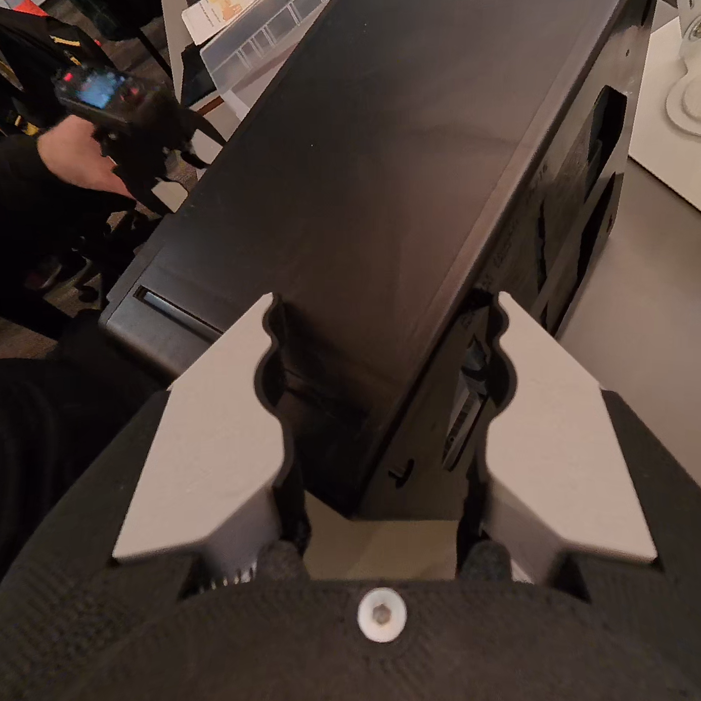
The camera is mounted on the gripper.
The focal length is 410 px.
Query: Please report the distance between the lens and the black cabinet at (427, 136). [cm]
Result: Maybe 15.2 centimeters.
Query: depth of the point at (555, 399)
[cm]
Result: Approximately 8.4 centimeters.
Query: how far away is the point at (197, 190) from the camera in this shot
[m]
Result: I'd say 0.194 meters.
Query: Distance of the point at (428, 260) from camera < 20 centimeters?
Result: Yes
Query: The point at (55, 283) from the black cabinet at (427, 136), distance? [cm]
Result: It comes to 218.9 centimeters.
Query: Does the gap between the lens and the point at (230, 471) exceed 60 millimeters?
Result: Yes
